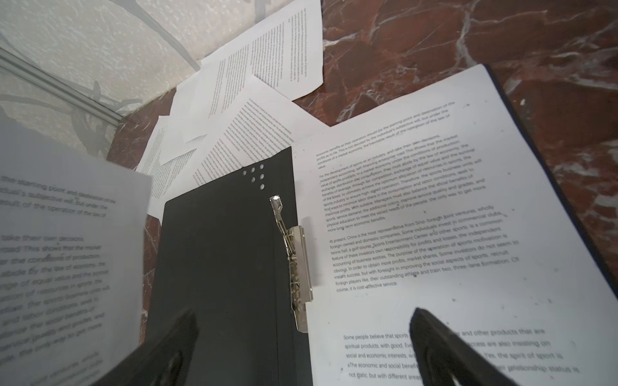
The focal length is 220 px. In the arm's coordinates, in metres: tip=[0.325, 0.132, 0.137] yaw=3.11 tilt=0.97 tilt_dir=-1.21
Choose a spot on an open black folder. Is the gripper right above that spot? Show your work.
Open black folder: pixel (227, 267)
Spot straight below the gripper: (367, 305)
Error right in the picture ≈ -0.176 m
Error up in the picture ≈ 0.040 m
Picture right, in the arm's axes = (cos(yaw), sin(yaw)) = (cos(3.11), sin(3.11)) = (-1.000, 0.032)
Picture up, in the arm's axes = (-sin(yaw), cos(yaw)) = (-0.032, -1.000)
Move = error right × picture right + error up × picture up = -0.176 × (-1.000, 0.032) + 0.040 × (-0.032, -1.000) = (0.175, -0.046) m
Target = tip + move = (0.325, 0.132) + (0.175, -0.046) = (0.500, 0.086) m
Length of the move = √(0.175² + (-0.046)²) = 0.181 m
Lined up (within 0.02 m)? 0.181 ≥ 0.02, so no
